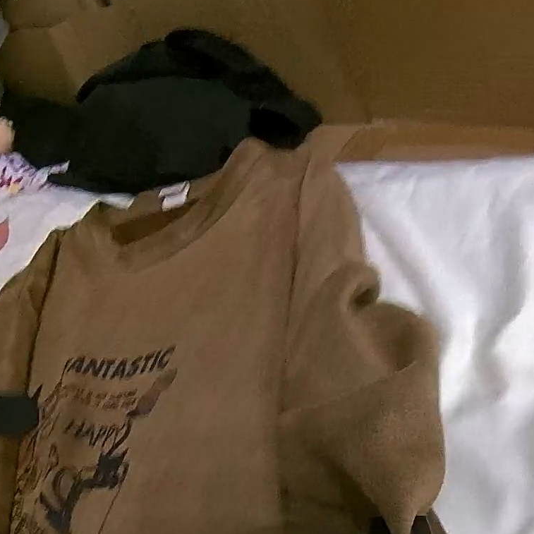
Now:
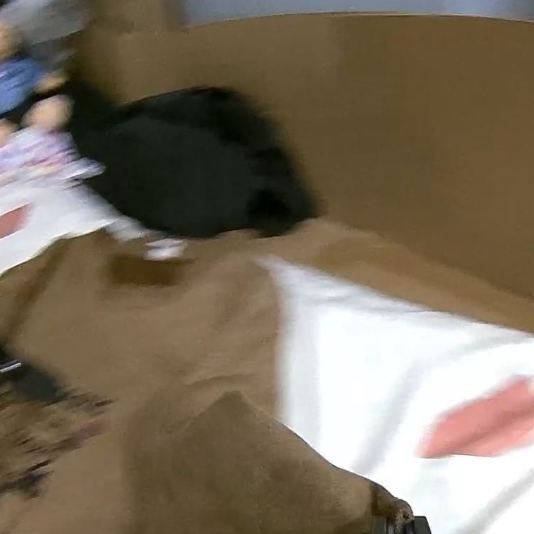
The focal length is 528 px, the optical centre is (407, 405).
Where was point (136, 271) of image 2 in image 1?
[148, 228]
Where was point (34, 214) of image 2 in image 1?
[18, 223]
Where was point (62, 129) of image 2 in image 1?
[10, 150]
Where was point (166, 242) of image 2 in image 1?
[177, 187]
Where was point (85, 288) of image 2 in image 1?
[100, 264]
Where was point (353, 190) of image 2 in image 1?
[353, 82]
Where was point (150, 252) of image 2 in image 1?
[166, 201]
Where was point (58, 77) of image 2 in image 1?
out of view
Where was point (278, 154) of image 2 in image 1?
[260, 75]
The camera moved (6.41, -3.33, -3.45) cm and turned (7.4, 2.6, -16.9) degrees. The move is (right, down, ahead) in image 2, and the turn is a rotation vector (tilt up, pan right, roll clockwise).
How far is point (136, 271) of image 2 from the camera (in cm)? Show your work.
Same point in image 1: (148, 228)
Lens distortion: too large to triangulate
Depth by eye ≈ 42.4 cm
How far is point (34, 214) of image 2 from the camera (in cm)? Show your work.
Same point in image 1: (18, 223)
Lens distortion: too large to triangulate
Depth by eye ≈ 46.8 cm
